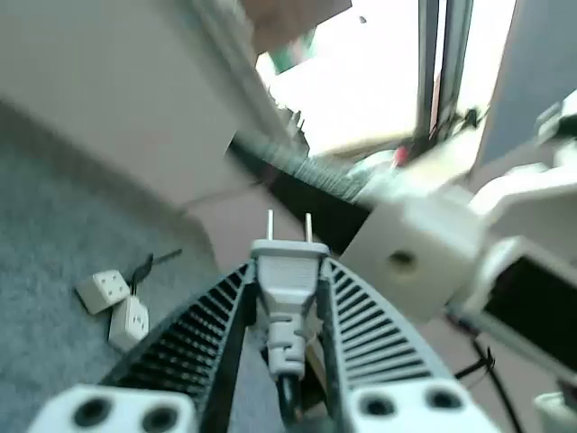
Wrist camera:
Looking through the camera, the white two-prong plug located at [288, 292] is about 12.4 centimeters away.
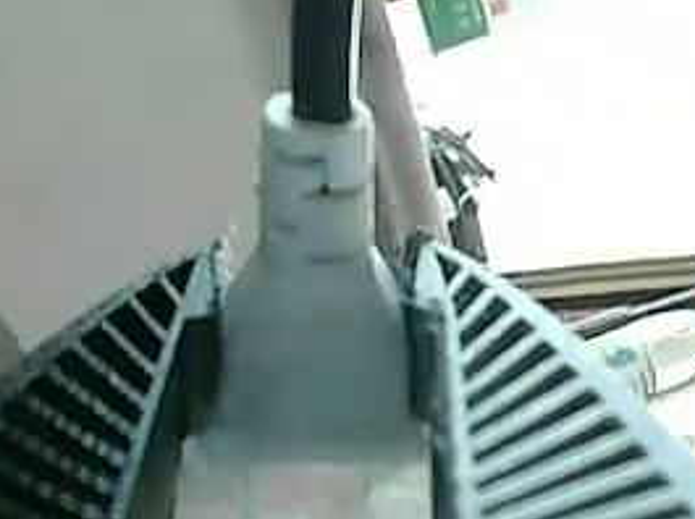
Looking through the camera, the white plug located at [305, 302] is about 13.1 centimeters away.
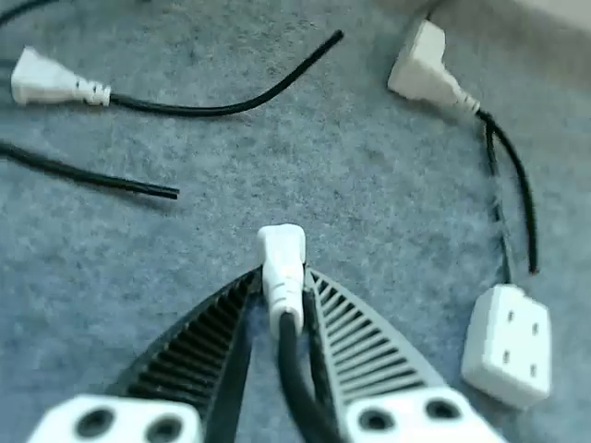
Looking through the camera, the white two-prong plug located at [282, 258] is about 12.2 centimeters away.
